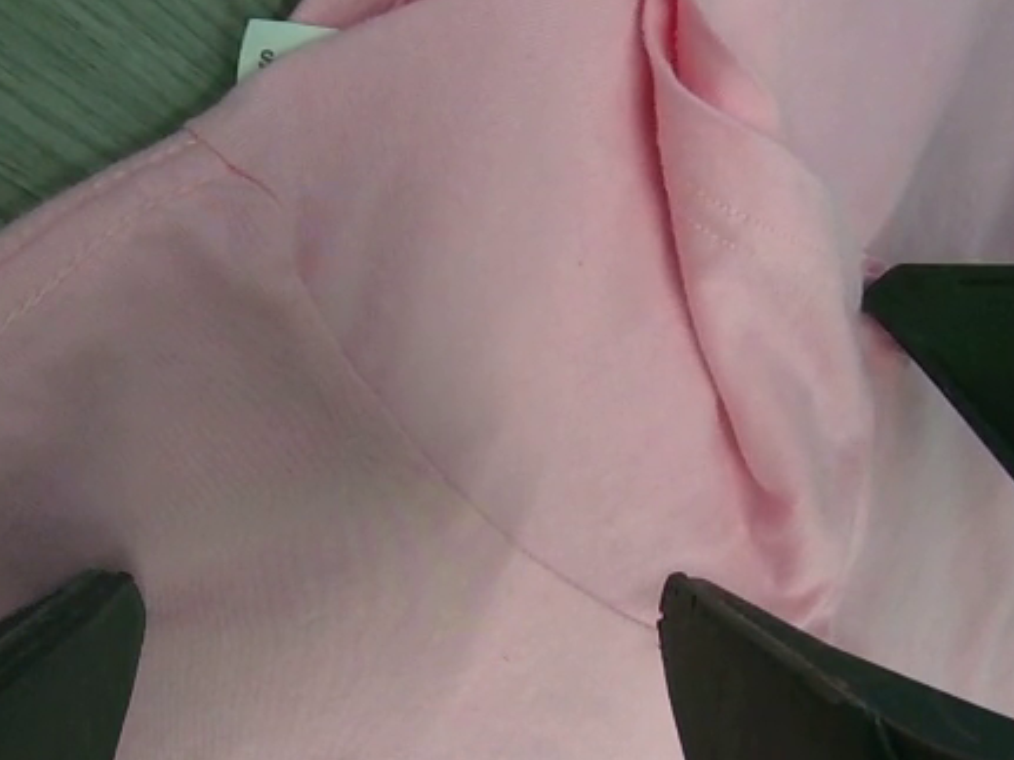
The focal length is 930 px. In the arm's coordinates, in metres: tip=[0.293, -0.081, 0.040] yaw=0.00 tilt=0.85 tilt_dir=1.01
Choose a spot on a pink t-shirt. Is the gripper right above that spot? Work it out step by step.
Pink t-shirt: pixel (469, 335)
Going straight down, the gripper lands at: (329, 566)
Gap right in the image ≈ 0.028 m
Gap up in the image ≈ 0.041 m
Image right, in the arm's axes = (cos(yaw), sin(yaw)) = (cos(0.00), sin(0.00)) = (1.000, 0.000)
Image up, in the arm's axes = (-sin(yaw), cos(yaw)) = (0.000, 1.000)
Move = gap right · image right + gap up · image up = 0.028 · (1.000, 0.000) + 0.041 · (0.000, 1.000) = (0.028, 0.041) m
Goal = tip + move = (0.293, -0.081) + (0.028, 0.041) = (0.321, -0.040) m
Distance to move = √(0.028² + 0.041²) = 0.050 m
Lined up (within 0.02 m)? 0.050 ≥ 0.02, so no
